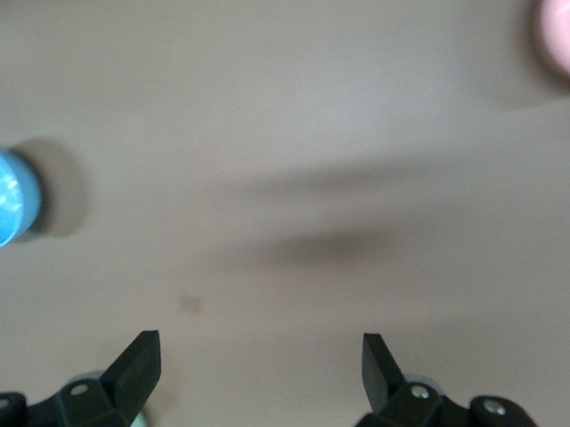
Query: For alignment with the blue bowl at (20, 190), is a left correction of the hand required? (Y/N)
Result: Y.
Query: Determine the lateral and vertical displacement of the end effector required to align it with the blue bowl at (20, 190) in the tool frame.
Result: 312 mm to the left, 59 mm up.
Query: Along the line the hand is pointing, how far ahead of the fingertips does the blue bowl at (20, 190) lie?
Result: 264 mm.
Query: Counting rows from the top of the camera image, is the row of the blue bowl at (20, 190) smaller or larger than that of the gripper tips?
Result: Smaller.
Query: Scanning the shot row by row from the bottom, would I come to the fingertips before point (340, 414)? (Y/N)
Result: N.
